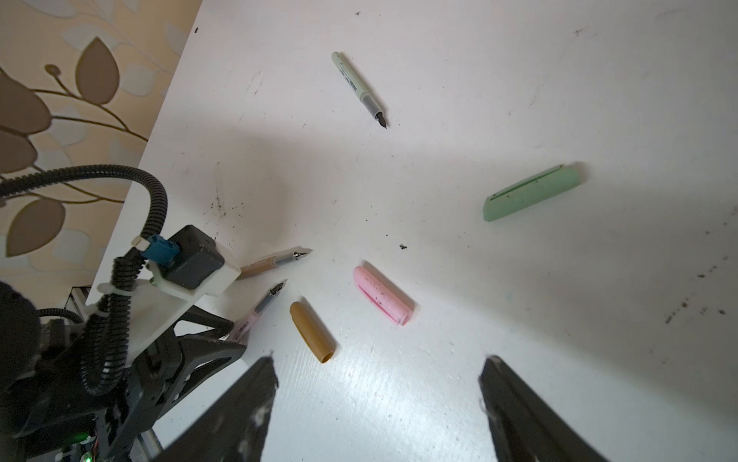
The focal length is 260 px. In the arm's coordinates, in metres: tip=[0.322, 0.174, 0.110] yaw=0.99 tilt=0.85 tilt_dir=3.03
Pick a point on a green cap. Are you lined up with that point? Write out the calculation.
Green cap: at (533, 191)
Where the gripper would land if lowered straight down: (442, 341)
Gap right in the image: about 0.067 m
Gap up in the image: about 0.091 m
Image right, in the arm's axes = (cos(yaw), sin(yaw)) = (cos(0.99), sin(0.99)) = (0.549, 0.836)
Image up, in the arm's axes = (-sin(yaw), cos(yaw)) = (-0.836, 0.549)
Move = gap right * image right + gap up * image up = 0.067 * (0.549, 0.836) + 0.091 * (-0.836, 0.549) = (-0.039, 0.106) m
Goal = tip + move = (0.322, 0.174) + (-0.039, 0.106) = (0.283, 0.280) m
Length of the move = sqrt((-0.039)^2 + 0.106^2) = 0.113 m
Lined up (within 0.02 m)? 0.113 >= 0.02, so no
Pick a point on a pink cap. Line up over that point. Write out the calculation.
Pink cap: at (383, 296)
Where the gripper would land if lowered straight down: (442, 341)
Gap right in the image: about -0.040 m
Gap up in the image: about 0.029 m
Image right, in the arm's axes = (cos(yaw), sin(yaw)) = (cos(0.99), sin(0.99)) = (0.549, 0.836)
Image up, in the arm's axes = (-sin(yaw), cos(yaw)) = (-0.836, 0.549)
Move = gap right * image right + gap up * image up = -0.040 * (0.549, 0.836) + 0.029 * (-0.836, 0.549) = (-0.046, -0.018) m
Goal = tip + move = (0.322, 0.174) + (-0.046, -0.018) = (0.276, 0.156) m
Length of the move = sqrt((-0.046)^2 + (-0.018)^2) = 0.049 m
Lined up before the move (within 0.02 m)? 0.049 >= 0.02, so no
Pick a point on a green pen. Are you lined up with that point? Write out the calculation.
Green pen: at (356, 88)
Where the gripper would land if lowered straight down: (442, 341)
Gap right in the image: about -0.072 m
Gap up in the image: about 0.223 m
Image right, in the arm's axes = (cos(yaw), sin(yaw)) = (cos(0.99), sin(0.99)) = (0.549, 0.836)
Image up, in the arm's axes = (-sin(yaw), cos(yaw)) = (-0.836, 0.549)
Move = gap right * image right + gap up * image up = -0.072 * (0.549, 0.836) + 0.223 * (-0.836, 0.549) = (-0.226, 0.062) m
Goal = tip + move = (0.322, 0.174) + (-0.226, 0.062) = (0.096, 0.236) m
Length of the move = sqrt((-0.226)^2 + 0.062^2) = 0.234 m
Lined up (within 0.02 m)? 0.234 >= 0.02, so no
